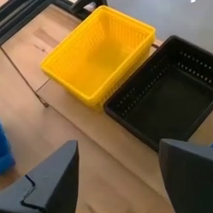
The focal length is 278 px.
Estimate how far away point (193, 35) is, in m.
1.643
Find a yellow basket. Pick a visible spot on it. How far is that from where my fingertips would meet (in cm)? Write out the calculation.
Where the fingertips would meet: pixel (123, 150), depth: about 10.9 cm
Yellow basket: pixel (98, 56), depth: about 55.7 cm
Ahead = object depth - fingertip depth = 55.7 - 10.9 = 44.8 cm
Right of the fingertips: about -0.5 cm
Down from the fingertips: about -11.2 cm
Straight-line distance = sqrt(ahead^2 + right^2 + down^2) = sqrt(44.8^2 + (-0.5)^2 + (-11.2)^2) = 46.2 cm
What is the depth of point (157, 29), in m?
1.721
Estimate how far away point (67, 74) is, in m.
0.539
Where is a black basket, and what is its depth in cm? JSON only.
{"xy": [171, 89], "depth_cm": 45.7}
